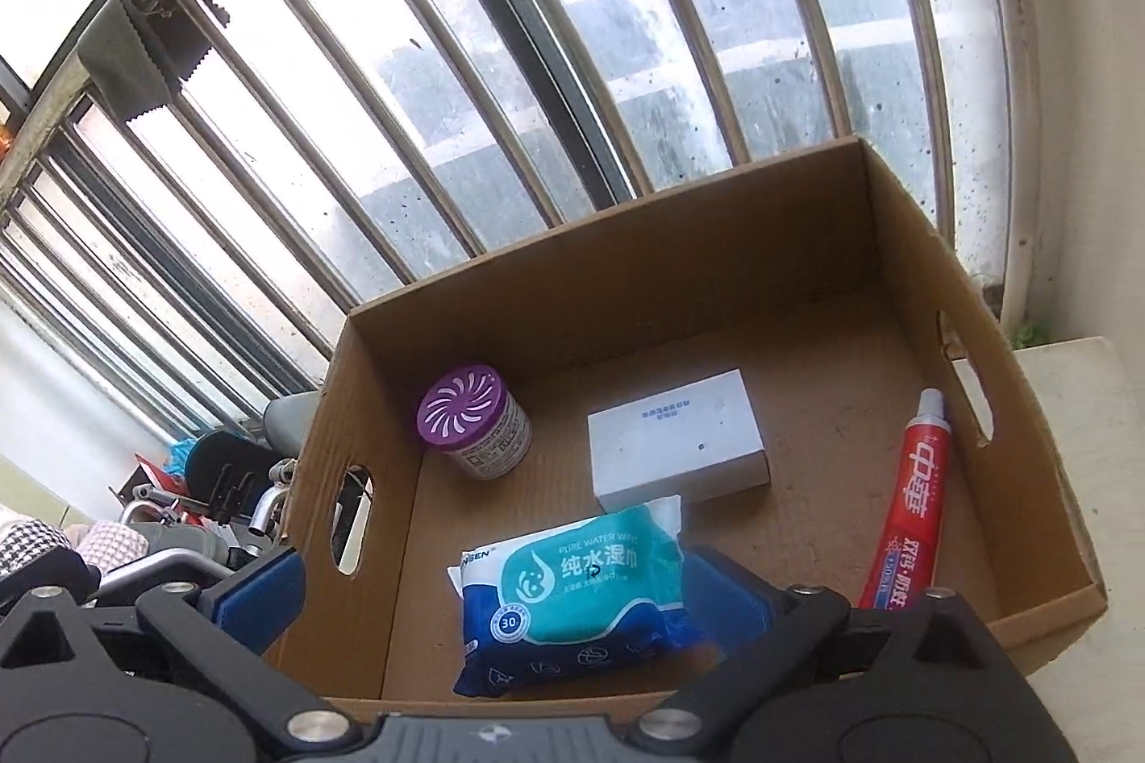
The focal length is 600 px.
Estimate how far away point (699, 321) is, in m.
0.374
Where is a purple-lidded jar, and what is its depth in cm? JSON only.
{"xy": [470, 416], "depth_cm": 38.1}
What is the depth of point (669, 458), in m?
0.302
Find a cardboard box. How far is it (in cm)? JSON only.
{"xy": [797, 271], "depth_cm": 33.2}
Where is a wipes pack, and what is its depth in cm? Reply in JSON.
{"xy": [587, 595], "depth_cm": 25.3}
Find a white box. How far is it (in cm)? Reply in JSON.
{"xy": [690, 442], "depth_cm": 30.1}
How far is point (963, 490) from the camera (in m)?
0.237
